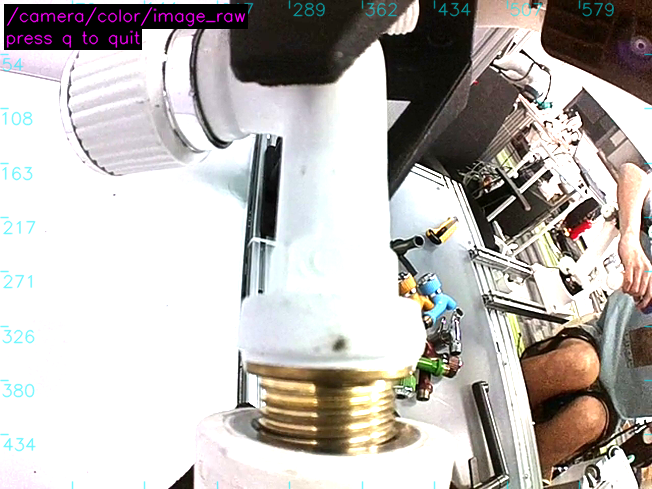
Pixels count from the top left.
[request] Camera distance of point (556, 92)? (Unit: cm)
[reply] 425.8 cm
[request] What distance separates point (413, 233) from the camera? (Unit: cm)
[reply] 69.0 cm
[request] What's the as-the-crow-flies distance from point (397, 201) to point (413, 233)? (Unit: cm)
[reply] 8.2 cm
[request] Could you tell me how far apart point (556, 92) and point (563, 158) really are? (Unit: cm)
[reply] 367.9 cm
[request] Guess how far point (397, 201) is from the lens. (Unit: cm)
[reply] 72.6 cm
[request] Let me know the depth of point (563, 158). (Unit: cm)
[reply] 186.7 cm
